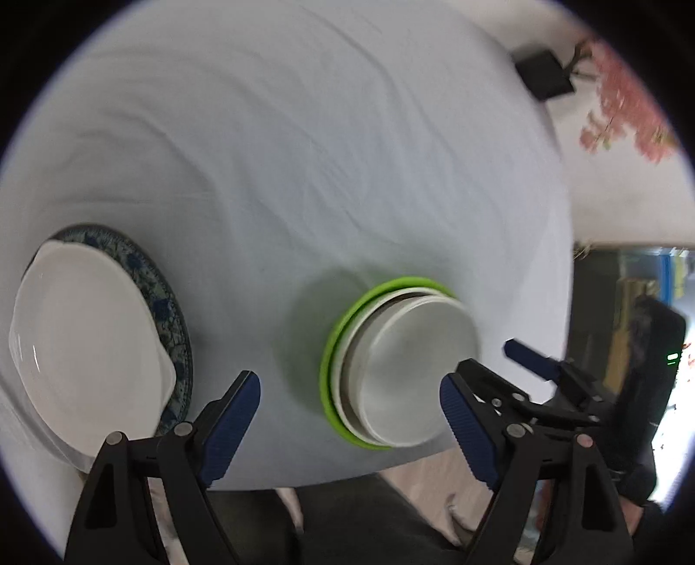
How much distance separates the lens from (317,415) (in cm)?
21.2

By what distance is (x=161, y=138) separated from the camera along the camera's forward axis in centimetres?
14.2

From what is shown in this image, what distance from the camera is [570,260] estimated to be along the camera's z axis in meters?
0.423

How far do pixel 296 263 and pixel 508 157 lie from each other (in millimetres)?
353

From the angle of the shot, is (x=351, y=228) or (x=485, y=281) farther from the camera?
(x=485, y=281)

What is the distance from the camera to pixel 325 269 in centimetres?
20.8

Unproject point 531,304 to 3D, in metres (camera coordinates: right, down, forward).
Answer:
(0.287, 0.018, 0.345)

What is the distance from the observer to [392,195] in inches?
8.99

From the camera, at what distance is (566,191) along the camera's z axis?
0.422m

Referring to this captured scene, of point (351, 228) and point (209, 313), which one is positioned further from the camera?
point (351, 228)

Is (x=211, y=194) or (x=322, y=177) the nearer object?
(x=211, y=194)

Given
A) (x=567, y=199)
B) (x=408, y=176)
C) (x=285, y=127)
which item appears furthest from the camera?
(x=567, y=199)

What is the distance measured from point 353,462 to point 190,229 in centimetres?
25.7

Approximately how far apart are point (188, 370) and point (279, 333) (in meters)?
0.075

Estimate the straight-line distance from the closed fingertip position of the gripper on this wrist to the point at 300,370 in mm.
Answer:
88

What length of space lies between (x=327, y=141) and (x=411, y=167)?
87mm

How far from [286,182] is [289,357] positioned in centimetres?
13.7

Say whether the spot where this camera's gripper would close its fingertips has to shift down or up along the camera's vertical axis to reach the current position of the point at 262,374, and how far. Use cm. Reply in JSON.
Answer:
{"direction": "down", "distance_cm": 2.9}

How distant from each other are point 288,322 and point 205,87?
217 mm

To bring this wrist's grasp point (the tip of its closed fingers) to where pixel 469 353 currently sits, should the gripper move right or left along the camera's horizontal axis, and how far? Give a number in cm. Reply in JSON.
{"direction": "right", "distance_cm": 10.6}

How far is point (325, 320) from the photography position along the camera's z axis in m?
0.210

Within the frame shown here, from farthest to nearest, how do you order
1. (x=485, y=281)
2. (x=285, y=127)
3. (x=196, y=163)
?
(x=485, y=281) > (x=285, y=127) > (x=196, y=163)

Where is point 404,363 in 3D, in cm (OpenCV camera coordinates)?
(4.5, 5.8, 20.8)

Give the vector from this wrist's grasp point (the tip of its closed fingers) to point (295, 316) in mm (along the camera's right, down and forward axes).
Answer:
(-41, -17, 69)

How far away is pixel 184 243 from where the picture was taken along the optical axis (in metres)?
0.161

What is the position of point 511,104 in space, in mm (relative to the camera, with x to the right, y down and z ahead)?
(298, -346, 324)

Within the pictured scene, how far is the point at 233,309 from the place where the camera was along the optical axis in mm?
180
